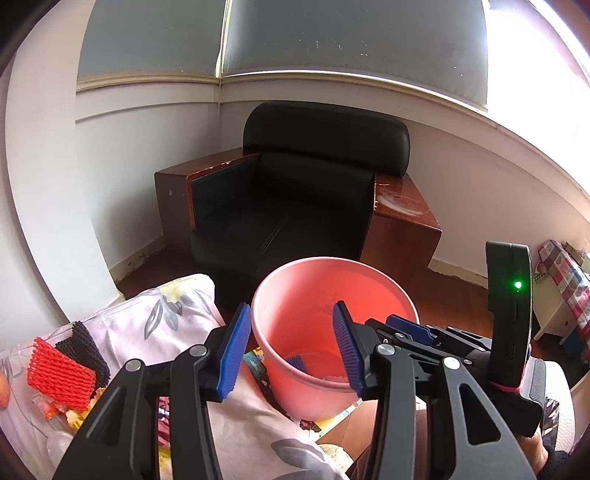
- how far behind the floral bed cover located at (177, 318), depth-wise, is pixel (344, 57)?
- Approx. 554 mm
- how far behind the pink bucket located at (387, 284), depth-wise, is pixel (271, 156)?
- Approx. 667 mm
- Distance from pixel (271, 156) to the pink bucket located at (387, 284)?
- Approx. 867 mm
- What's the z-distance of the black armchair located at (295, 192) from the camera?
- Approx. 981 mm
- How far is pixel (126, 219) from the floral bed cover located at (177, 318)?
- Approx. 970 mm
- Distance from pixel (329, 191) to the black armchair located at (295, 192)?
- Approx. 150 mm
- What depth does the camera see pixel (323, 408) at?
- Approx. 262 mm
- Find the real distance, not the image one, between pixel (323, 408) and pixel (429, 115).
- Approx. 1201 mm
